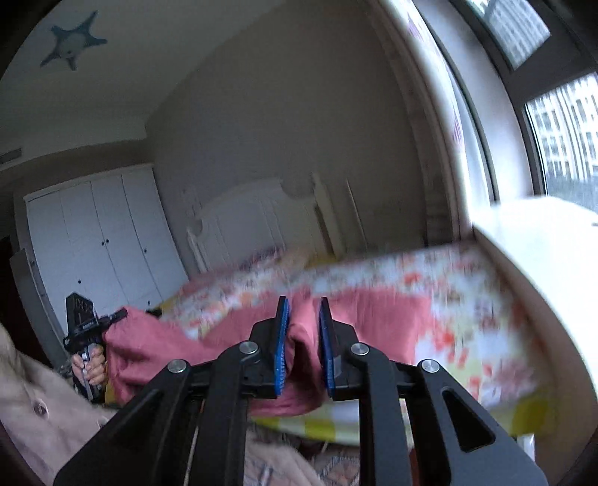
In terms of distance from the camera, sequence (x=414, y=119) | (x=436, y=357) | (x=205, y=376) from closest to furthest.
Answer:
(x=205, y=376), (x=436, y=357), (x=414, y=119)

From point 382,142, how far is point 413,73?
71.5cm

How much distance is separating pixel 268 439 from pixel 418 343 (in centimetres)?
27.3

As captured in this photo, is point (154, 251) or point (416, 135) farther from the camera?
point (154, 251)

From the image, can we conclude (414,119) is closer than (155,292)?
Yes

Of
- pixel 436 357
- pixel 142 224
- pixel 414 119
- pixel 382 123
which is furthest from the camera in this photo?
pixel 142 224

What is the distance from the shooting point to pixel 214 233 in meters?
2.023

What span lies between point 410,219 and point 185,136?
2029 mm

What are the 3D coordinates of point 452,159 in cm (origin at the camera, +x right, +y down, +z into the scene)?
(45.9, -26.3, 55.6)

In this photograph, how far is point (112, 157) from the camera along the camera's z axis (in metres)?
1.683

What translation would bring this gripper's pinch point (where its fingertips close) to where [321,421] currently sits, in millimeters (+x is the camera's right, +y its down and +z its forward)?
(25, 189, 105)

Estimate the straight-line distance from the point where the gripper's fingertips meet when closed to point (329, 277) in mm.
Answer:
596

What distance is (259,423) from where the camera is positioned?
0.861ft

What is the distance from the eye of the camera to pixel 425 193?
101.0cm

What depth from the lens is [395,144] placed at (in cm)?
120.9

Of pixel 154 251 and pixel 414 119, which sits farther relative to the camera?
pixel 154 251

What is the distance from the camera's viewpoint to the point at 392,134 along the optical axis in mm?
1191

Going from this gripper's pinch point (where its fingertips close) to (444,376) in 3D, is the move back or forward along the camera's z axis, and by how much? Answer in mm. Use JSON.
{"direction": "back", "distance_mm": 70}

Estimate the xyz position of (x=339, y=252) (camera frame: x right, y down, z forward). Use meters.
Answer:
(0.257, 0.038, 1.522)

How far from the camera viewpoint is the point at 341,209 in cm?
149.6

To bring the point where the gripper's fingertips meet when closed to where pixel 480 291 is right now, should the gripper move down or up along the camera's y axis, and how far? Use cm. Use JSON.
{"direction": "down", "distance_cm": 5.2}

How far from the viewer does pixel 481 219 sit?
552 millimetres

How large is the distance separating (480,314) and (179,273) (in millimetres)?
2627

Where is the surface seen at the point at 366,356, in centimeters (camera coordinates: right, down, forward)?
(2.3, 3.9, 7.3)

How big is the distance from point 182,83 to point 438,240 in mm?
2491

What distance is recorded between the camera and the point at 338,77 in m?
1.174

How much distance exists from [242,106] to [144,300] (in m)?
1.985
